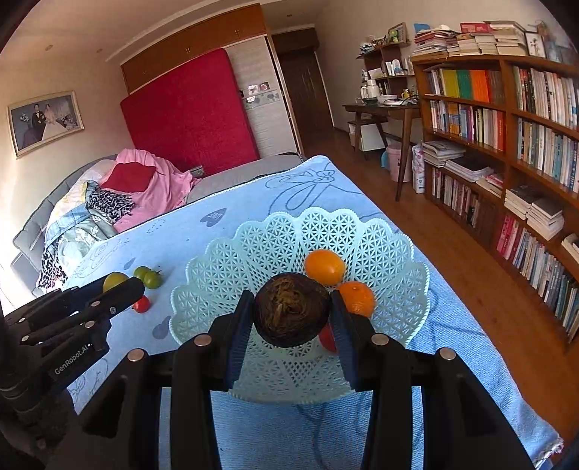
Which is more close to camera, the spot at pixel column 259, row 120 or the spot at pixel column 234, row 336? spot at pixel column 234, row 336
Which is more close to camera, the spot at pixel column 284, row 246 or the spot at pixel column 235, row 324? spot at pixel column 235, row 324
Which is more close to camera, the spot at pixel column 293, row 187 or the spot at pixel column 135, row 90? spot at pixel column 293, row 187
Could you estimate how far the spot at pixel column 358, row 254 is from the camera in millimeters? 241
